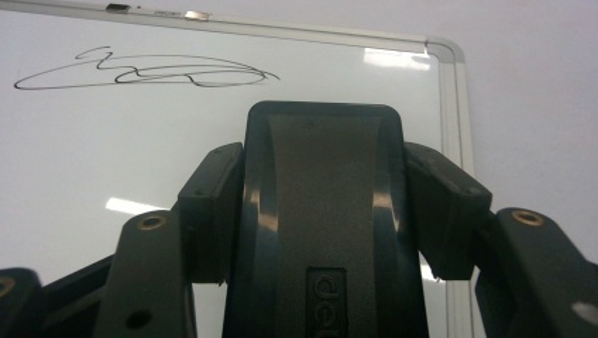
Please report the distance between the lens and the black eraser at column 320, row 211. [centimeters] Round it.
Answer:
Somewhere near 8 centimeters.
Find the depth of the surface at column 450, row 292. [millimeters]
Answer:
Close to 143 millimeters.
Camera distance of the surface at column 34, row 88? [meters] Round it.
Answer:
Roughly 0.22 meters from the viewpoint.
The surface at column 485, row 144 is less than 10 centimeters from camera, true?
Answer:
No.
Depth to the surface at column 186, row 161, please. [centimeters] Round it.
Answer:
It's 18 centimeters away.
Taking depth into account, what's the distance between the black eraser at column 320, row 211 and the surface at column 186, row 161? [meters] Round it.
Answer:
Straight line: 0.13 meters.
